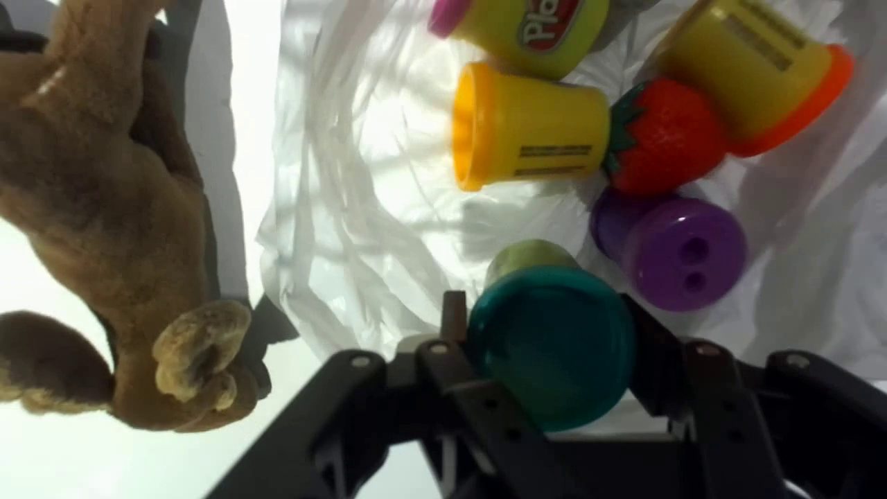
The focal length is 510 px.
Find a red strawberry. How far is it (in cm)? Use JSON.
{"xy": [669, 135], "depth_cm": 19.1}
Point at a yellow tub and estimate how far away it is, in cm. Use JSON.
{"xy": [547, 131], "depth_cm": 19.4}
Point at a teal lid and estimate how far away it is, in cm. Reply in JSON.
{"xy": [554, 361], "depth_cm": 15.3}
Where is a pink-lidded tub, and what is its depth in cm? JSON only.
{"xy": [536, 31], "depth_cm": 18.3}
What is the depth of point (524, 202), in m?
0.246
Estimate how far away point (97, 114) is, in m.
0.163
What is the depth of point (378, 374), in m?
0.113
